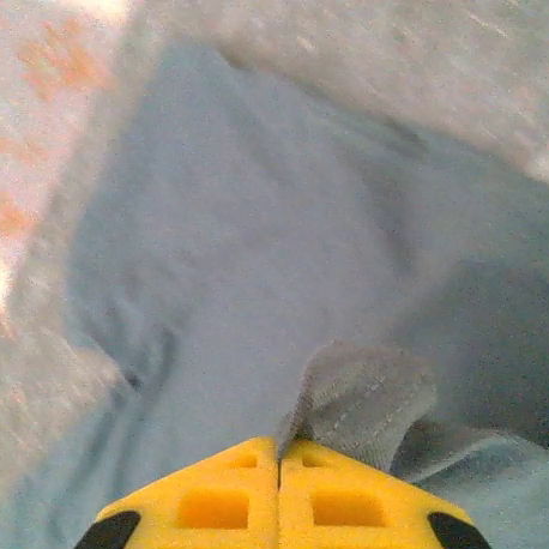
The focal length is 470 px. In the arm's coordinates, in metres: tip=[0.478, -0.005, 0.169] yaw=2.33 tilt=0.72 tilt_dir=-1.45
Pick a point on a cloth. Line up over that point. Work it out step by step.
Cloth: pixel (266, 224)
Spot straight below the gripper: (471, 346)
Error right in the picture ≈ -0.115 m
Error up in the picture ≈ 0.061 m
Picture right, in the arm's axes = (cos(yaw), sin(yaw)) = (cos(2.33), sin(2.33)) = (-0.688, 0.725)
Picture up, in the arm's axes = (-sin(yaw), cos(yaw)) = (-0.725, -0.688)
Move = error right × picture right + error up × picture up = -0.115 × (-0.688, 0.725) + 0.061 × (-0.725, -0.688) = (0.035, -0.125) m
New position = tip + move = (0.478, -0.005) + (0.035, -0.125) = (0.513, -0.130) m
Distance to move = √(0.035² + (-0.125)²) = 0.130 m
Lined up already (within 0.02 m)? 0.130 ≥ 0.02, so no
